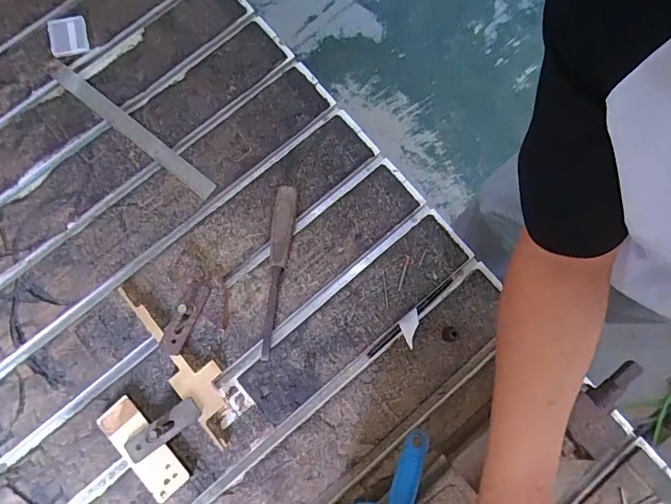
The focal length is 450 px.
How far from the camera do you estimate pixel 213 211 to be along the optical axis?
0.634m

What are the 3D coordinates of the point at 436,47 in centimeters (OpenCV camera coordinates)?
(34.6, -70.4, 153.6)

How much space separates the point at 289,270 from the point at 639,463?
51.6cm

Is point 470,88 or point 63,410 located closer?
point 63,410

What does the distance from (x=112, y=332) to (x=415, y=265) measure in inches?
16.50

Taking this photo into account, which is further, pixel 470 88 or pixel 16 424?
pixel 470 88

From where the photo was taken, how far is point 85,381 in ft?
1.932

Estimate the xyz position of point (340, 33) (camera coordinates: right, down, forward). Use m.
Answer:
(0.018, -0.759, 1.552)

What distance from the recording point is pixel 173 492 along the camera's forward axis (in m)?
0.555

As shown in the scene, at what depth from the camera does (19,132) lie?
0.653 meters

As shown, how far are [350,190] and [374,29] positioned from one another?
43.97 inches

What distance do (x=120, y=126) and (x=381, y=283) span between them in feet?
1.437

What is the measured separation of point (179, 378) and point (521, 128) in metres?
1.348

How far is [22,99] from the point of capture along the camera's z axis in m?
0.663

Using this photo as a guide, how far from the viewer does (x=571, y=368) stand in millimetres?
393

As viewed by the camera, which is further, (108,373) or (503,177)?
(503,177)

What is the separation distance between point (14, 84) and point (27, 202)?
18.8cm

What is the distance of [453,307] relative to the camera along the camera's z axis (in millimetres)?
604

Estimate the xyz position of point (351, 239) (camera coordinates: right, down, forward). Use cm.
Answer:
(2.2, -1.8, 62.1)

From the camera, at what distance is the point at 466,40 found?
1548 mm

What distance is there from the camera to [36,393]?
58.3cm
